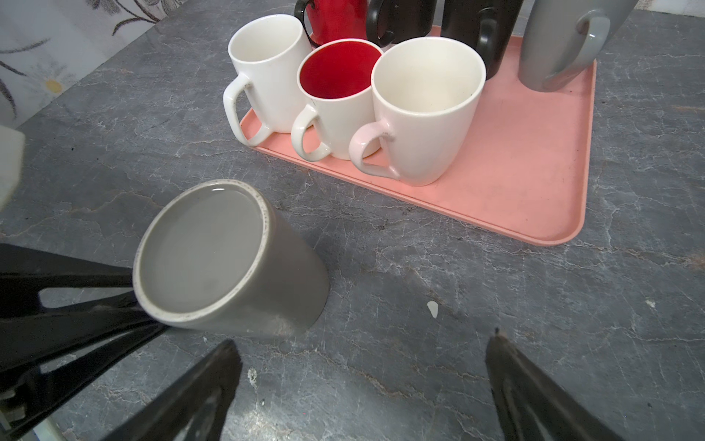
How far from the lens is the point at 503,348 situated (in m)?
0.083

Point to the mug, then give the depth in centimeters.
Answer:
(213, 259), 14.0 centimeters

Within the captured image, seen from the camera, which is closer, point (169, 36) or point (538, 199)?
point (538, 199)

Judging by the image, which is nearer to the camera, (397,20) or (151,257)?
(151,257)

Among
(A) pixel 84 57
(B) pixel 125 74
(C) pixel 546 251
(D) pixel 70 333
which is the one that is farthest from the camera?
(A) pixel 84 57

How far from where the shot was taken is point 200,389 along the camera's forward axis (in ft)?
0.241

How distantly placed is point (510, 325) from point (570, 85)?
276 millimetres

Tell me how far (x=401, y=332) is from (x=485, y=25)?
27.6 cm

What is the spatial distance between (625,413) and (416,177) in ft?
0.692

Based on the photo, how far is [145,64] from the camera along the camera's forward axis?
0.442 metres

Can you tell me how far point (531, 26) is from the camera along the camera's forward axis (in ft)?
0.849

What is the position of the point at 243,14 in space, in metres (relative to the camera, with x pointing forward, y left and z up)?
(0.479, 0.229, 0.357)

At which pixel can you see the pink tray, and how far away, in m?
[515, 172], 0.251 m

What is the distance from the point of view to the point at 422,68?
20.9 centimetres

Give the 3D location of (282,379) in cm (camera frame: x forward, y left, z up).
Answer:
(19.9, 6.4, -12.6)

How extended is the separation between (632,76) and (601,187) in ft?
0.547

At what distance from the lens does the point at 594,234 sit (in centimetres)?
21.9

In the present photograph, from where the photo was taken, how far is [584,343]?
0.608 feet

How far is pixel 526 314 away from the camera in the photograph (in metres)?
0.198
